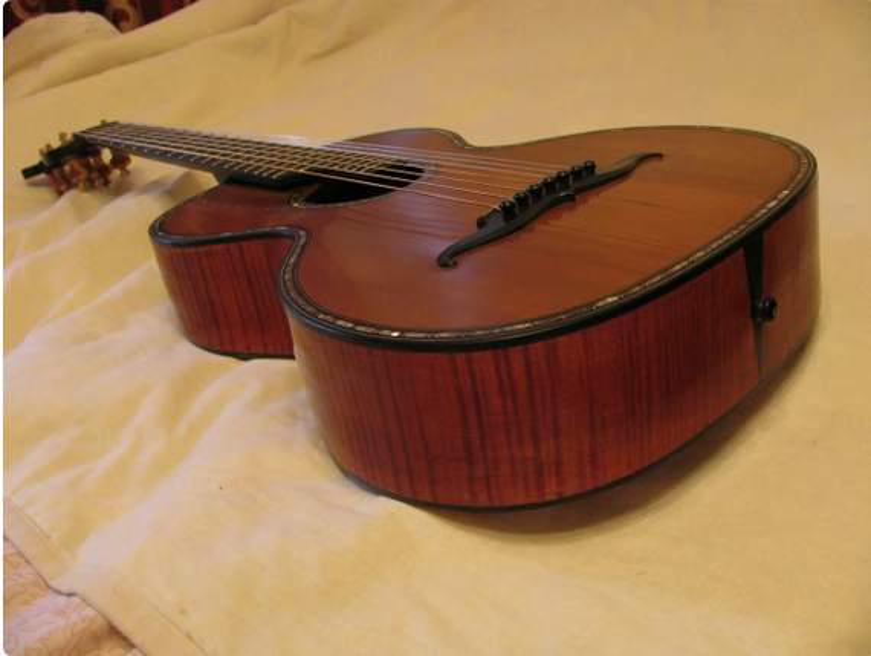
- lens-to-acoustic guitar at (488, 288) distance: 85.4 cm
